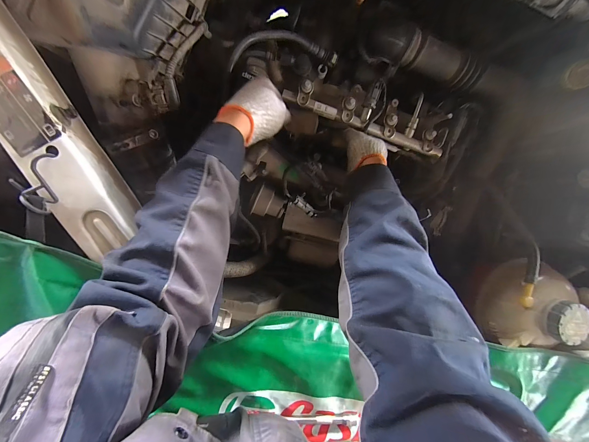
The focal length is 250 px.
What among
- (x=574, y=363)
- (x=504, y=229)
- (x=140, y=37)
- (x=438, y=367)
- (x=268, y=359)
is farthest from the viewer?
(x=504, y=229)

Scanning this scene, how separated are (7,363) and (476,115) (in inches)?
26.46

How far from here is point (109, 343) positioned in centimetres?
20.2

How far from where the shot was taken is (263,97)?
34.2cm

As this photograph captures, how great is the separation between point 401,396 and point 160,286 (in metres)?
0.226

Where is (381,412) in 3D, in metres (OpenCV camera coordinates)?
(0.066, 0.145, 0.190)

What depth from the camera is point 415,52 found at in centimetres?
43.3

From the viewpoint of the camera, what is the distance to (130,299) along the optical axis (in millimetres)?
233

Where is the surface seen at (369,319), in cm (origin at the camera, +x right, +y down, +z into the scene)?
(7.5, 9.8, 24.9)

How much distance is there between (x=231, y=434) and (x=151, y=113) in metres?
0.408

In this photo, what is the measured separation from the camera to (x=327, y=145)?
487 millimetres

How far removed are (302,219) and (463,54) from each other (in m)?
0.409

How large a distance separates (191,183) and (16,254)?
208 mm

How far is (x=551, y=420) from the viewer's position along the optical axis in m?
0.444

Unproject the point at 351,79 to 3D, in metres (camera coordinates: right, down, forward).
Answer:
(0.123, -0.303, 0.537)

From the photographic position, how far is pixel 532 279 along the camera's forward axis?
0.425 metres

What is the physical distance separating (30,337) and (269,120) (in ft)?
1.030

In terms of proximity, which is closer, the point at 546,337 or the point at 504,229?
the point at 546,337

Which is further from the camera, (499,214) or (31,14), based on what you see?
(499,214)

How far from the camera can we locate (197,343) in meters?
0.300

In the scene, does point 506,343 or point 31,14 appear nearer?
point 31,14

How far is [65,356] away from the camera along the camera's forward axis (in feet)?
0.556

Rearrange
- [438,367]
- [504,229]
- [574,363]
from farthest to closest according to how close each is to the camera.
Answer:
[504,229], [574,363], [438,367]
